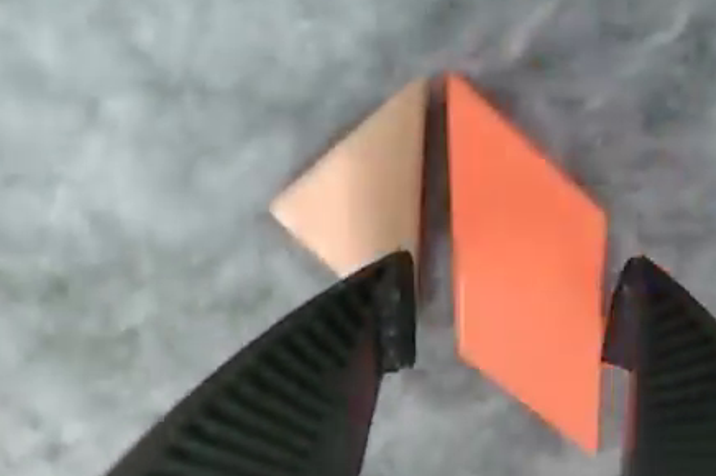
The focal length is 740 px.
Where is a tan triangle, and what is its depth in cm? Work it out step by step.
Location: (357, 194)
Endpoints: (342, 140), (421, 228)
Span in the image = sqrt((421 - 342)^2 + (228 - 140)^2) = 118 px
Actual span ≈ 2.0 cm
Depth = focal length * actual span / span in the image = 740 * 2.0 / 118 = 12.5 cm
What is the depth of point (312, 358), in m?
0.099
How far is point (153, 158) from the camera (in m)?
0.128
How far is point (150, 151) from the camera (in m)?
0.127
